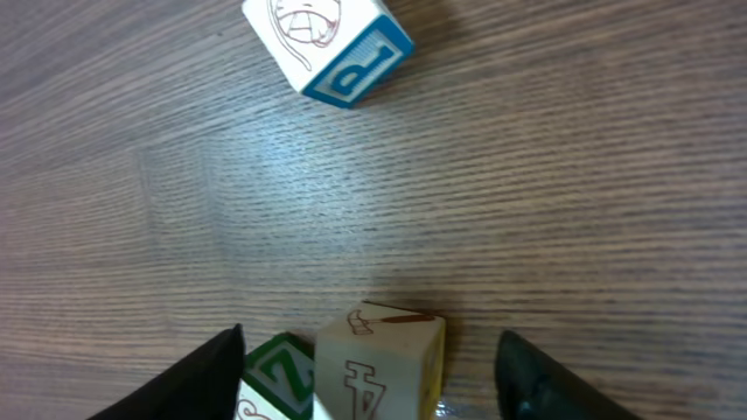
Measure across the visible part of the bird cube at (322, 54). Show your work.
Actual size ≈ 4.0 cm
Edge pixels: (272, 54), (409, 54)
Size in pixels = 409 - 272 = 137 px
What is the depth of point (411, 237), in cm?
12.2
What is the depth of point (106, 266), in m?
0.18
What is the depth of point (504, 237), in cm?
11.1
